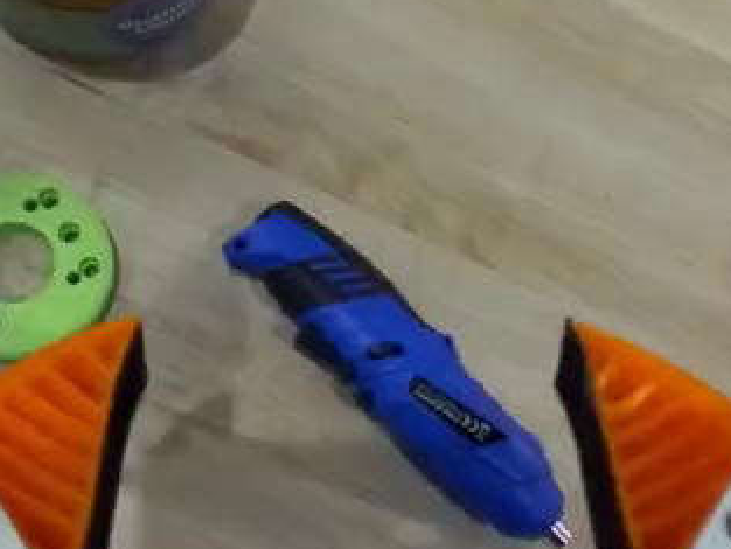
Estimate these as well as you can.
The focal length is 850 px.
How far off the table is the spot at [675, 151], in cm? 0.0 cm
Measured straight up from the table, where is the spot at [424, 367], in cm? 4.2 cm
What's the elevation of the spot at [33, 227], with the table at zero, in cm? 1.7 cm
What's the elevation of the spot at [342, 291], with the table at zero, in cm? 3.7 cm
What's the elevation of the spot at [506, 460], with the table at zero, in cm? 4.5 cm
